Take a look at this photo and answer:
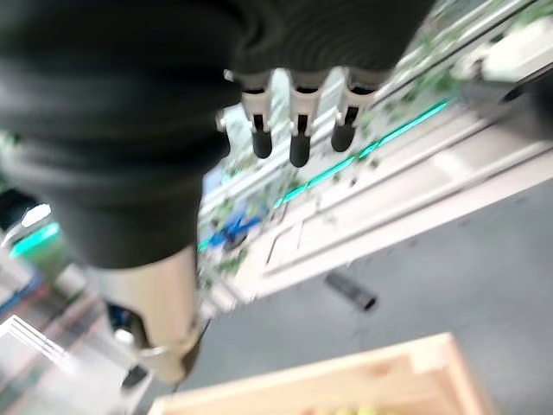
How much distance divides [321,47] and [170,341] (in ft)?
0.382

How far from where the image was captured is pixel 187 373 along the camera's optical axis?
5.08 inches

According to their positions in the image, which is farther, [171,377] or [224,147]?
[171,377]

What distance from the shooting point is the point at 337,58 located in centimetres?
7.6

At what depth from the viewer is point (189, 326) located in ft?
0.380

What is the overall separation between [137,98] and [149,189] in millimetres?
23

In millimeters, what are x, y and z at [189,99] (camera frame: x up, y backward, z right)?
(28, -63, -17)

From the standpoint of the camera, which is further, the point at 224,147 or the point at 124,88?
the point at 224,147

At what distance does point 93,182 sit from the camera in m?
0.067

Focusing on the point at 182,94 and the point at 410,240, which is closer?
the point at 182,94

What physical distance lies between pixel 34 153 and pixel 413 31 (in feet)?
0.396

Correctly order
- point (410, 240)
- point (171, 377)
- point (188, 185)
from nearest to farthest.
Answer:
1. point (188, 185)
2. point (171, 377)
3. point (410, 240)

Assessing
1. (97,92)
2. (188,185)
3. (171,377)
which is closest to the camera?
(97,92)

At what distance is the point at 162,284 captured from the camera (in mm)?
97

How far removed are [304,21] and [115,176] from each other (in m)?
0.058

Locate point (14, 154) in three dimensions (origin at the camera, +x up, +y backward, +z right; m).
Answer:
(0.016, -0.064, -0.058)

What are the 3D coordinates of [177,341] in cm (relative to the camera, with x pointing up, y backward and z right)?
(-5.1, -11.5, -3.6)

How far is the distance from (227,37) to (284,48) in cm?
1.7

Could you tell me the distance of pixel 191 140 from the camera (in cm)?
7.4

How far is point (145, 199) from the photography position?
0.074 m

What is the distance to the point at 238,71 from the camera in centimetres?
7.5

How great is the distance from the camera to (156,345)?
0.111 m
